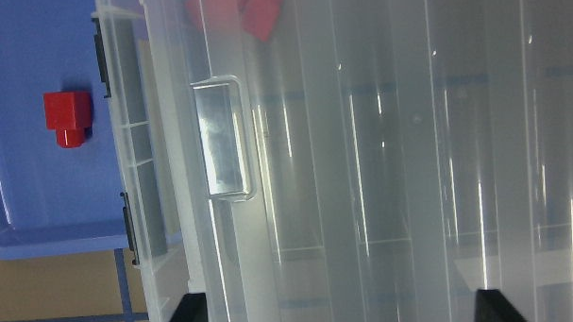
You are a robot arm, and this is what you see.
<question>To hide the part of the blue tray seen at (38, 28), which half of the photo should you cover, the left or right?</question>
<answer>left</answer>
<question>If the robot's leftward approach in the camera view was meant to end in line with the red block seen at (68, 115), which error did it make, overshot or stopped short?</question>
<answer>stopped short</answer>
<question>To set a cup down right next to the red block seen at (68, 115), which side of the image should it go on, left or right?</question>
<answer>left</answer>
